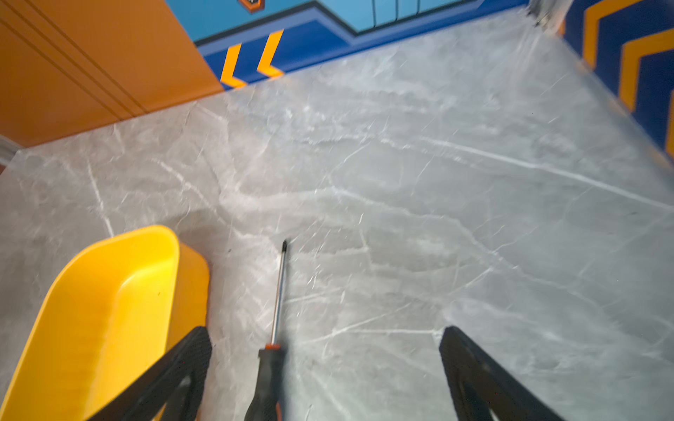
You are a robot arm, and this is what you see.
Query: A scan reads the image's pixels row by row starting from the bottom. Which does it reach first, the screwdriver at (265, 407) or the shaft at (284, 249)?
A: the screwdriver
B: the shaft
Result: A
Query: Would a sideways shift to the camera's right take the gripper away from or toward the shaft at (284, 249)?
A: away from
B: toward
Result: A
